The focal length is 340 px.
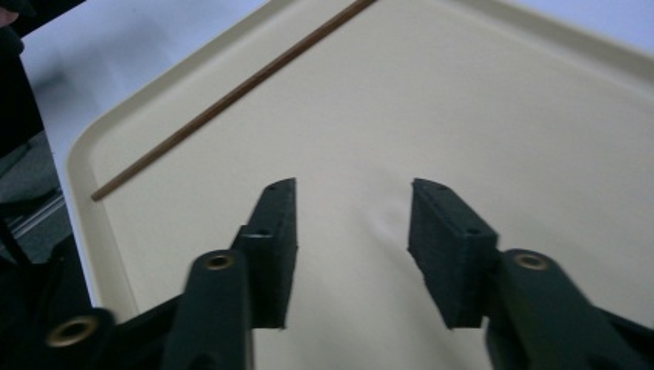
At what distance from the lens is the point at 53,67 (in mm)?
311

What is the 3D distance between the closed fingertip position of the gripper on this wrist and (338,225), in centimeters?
5.0

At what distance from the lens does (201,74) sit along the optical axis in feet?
0.806

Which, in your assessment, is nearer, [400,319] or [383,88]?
[400,319]

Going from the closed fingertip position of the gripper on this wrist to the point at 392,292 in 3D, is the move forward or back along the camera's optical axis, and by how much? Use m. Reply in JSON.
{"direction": "forward", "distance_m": 0.027}

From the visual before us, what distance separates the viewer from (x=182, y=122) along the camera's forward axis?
0.737ft

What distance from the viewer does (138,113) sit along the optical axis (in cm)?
23.8

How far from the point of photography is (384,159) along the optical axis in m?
0.172

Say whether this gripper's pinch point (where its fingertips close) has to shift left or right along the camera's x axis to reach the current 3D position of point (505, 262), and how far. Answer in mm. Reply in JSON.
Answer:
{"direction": "right", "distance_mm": 27}

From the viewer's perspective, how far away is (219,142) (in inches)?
8.13

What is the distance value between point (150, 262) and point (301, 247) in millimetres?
83

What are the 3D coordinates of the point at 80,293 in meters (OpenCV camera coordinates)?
(-0.198, 0.088, 0.269)

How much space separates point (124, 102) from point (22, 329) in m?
0.198

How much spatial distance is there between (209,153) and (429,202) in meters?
0.155

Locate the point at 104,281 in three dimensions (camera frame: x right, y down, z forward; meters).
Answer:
(-0.110, 0.048, 0.165)

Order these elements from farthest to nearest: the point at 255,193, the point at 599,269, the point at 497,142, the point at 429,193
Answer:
1. the point at 255,193
2. the point at 497,142
3. the point at 599,269
4. the point at 429,193

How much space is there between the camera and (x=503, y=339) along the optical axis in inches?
2.57

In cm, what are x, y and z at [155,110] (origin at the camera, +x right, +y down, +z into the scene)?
(-12.2, -5.3, 23.8)

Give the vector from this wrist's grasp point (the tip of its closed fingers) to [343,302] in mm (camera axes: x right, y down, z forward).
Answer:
(-2, 44, 30)

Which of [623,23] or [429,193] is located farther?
[623,23]

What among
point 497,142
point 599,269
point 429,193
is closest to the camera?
point 429,193

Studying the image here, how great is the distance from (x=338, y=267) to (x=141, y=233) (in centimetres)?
11.5

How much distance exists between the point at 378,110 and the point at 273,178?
0.070 m

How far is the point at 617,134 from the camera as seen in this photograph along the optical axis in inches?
5.77

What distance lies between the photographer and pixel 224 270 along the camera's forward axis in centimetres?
6.6

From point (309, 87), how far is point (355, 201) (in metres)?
0.087

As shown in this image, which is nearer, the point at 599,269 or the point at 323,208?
the point at 599,269
